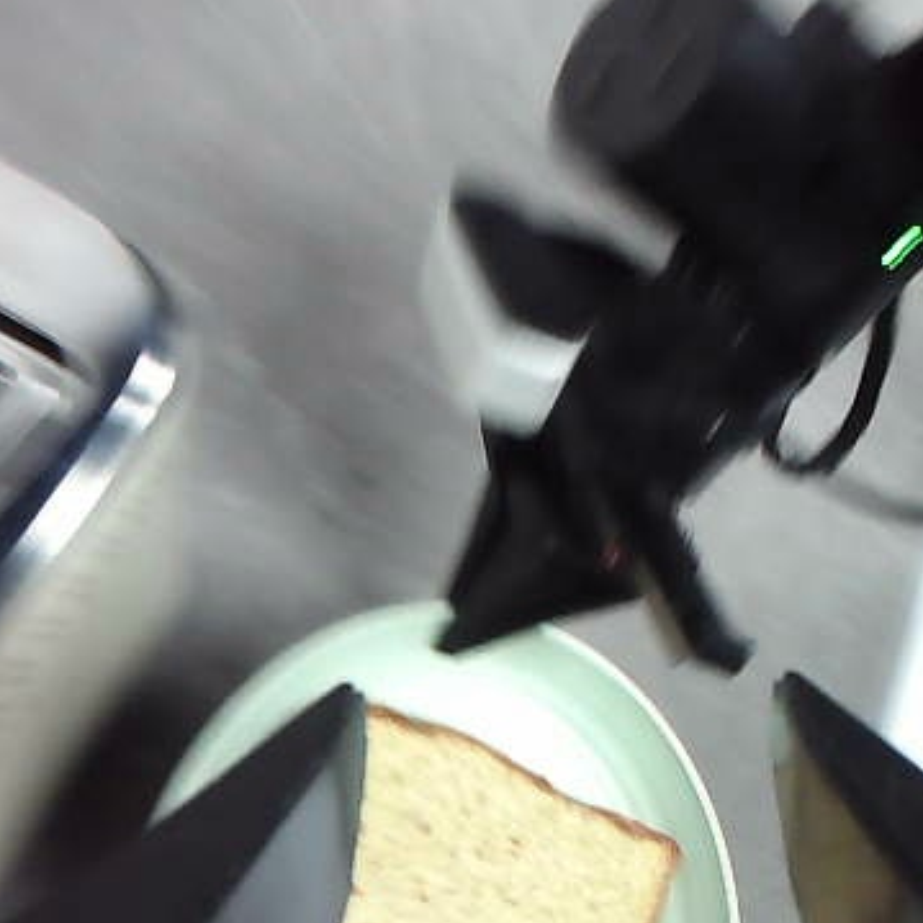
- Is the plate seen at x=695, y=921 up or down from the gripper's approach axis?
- down
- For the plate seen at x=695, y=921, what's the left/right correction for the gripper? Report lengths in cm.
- right 4.1 cm
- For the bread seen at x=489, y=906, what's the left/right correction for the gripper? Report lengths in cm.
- left 2.8 cm
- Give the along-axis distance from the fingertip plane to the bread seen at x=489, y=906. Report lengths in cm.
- 20.0 cm
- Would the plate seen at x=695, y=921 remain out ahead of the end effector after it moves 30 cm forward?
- no
